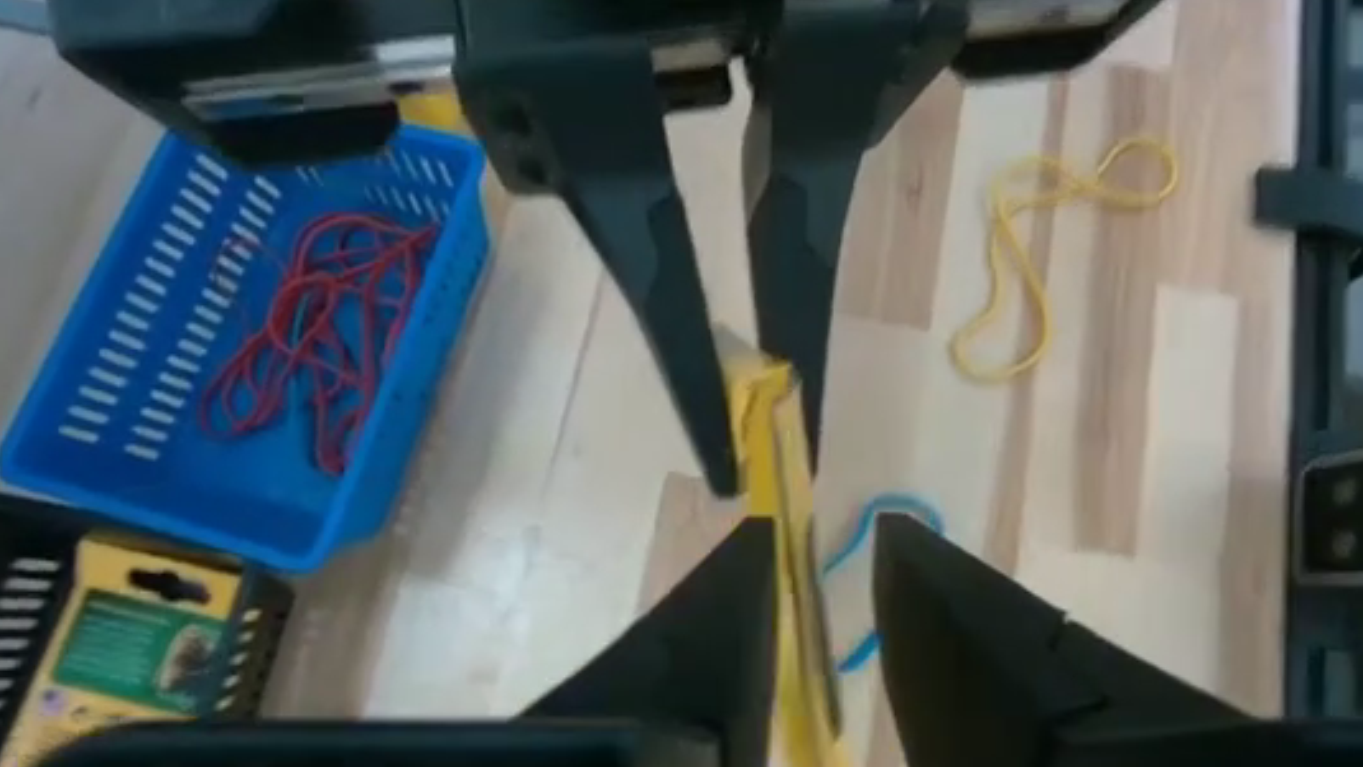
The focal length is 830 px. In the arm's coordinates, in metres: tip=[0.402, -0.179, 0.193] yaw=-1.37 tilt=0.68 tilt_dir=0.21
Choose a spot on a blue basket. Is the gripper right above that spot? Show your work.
Blue basket: pixel (108, 449)
Going straight down, the gripper lands at: (792, 638)
Gap right in the picture ≈ -0.239 m
Gap up in the picture ≈ 0.062 m
Picture right, in the arm's axes = (cos(yaw), sin(yaw)) = (cos(-1.37), sin(-1.37)) = (0.199, -0.980)
Picture up, in the arm's axes = (-sin(yaw), cos(yaw)) = (0.980, 0.199)
Move = gap right × picture right + gap up × picture up = -0.239 × (0.199, -0.980) + 0.062 × (0.980, 0.199) = (0.013, 0.247) m
Goal = tip + move = (0.402, -0.179) + (0.013, 0.247) = (0.415, 0.068) m
Length of the move = √(0.013² + 0.247²) = 0.247 m
Lined up (within 0.02 m)? 0.247 ≥ 0.02, so no
